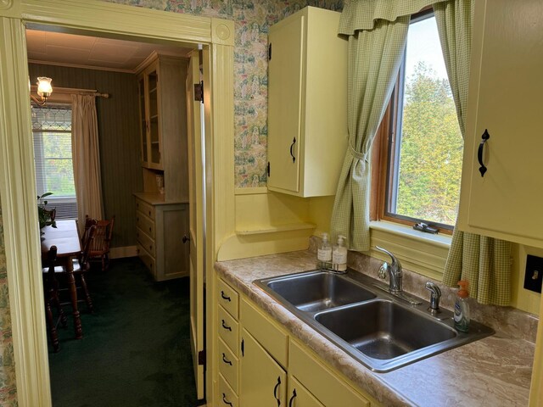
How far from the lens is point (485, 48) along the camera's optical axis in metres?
1.05

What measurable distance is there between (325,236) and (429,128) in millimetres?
719

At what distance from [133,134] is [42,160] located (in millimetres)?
1169

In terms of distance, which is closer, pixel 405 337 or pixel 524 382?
pixel 524 382

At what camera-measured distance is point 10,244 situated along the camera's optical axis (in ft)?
5.74

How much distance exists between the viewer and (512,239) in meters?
1.02

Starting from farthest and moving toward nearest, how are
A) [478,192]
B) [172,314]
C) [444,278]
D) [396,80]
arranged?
[172,314]
[396,80]
[444,278]
[478,192]

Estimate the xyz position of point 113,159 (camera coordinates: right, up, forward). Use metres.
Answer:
(-2.12, 0.59, 5.24)

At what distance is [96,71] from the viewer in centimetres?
500

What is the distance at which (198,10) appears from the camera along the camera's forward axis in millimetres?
1986

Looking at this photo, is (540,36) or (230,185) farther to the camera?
(230,185)

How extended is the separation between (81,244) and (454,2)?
375 centimetres

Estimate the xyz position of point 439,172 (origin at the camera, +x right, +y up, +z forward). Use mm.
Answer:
(743, 137, 1730)

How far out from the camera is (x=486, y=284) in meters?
1.32

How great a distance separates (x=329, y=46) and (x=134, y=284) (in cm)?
351

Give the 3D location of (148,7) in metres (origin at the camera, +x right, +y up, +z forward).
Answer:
(-0.59, 0.94, 1.88)

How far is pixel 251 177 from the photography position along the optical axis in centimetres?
224

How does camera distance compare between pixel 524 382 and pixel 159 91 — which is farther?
pixel 159 91

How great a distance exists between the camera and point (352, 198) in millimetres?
1932

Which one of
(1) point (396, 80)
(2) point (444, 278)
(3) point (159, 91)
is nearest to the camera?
(2) point (444, 278)

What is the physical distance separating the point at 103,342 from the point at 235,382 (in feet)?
5.32

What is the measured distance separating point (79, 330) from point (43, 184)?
8.65 feet

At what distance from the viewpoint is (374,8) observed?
176 centimetres
